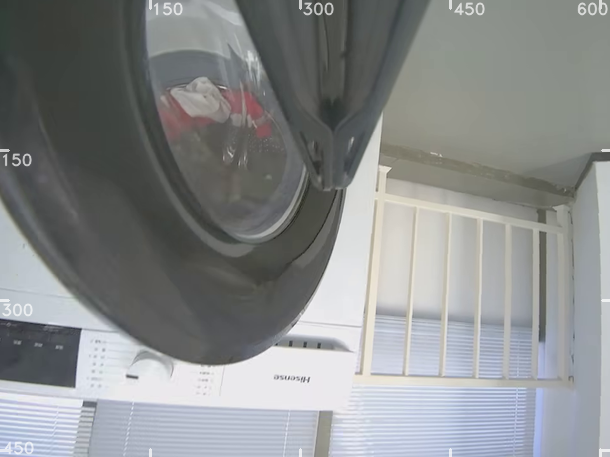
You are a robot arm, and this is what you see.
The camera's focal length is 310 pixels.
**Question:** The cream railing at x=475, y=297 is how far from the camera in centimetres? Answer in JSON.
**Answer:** {"estimate_cm": 128.0}

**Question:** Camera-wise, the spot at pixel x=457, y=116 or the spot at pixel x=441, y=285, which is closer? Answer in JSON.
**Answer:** {"estimate": "spot at pixel x=457, y=116"}

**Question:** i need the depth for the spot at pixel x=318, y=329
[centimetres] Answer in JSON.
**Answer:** {"estimate_cm": 46.7}

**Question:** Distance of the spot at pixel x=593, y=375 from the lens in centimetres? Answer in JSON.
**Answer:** {"estimate_cm": 105.6}

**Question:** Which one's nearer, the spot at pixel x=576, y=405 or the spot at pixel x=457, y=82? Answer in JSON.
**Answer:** {"estimate": "spot at pixel x=457, y=82"}

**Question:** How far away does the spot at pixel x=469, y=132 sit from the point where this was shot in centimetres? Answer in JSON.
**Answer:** {"estimate_cm": 114.6}

